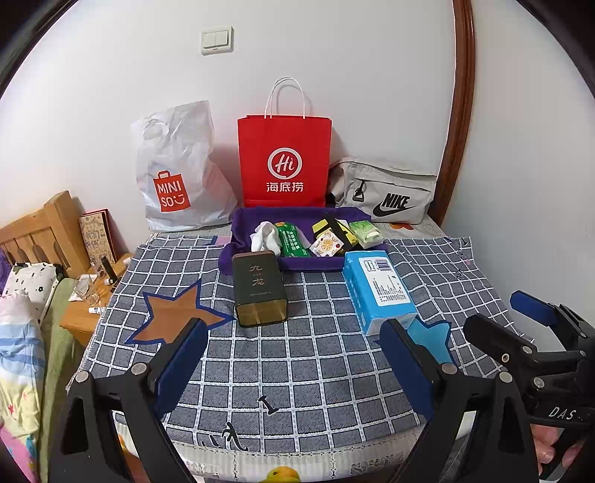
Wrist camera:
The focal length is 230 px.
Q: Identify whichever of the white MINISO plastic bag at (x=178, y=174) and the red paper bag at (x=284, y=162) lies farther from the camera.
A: the red paper bag
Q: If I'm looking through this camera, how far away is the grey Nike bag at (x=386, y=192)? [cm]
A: 58.8cm
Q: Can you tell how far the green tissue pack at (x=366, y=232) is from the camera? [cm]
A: 49.3cm
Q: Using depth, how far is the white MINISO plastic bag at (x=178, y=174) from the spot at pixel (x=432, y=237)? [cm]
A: 71.3cm
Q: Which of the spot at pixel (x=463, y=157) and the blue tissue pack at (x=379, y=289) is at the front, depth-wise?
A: the blue tissue pack at (x=379, y=289)
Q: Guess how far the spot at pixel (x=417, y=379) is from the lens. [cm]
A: 7.0cm
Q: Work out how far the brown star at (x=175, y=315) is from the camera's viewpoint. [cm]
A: 35.9cm
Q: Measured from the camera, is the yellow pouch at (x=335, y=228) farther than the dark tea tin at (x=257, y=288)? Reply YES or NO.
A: YES
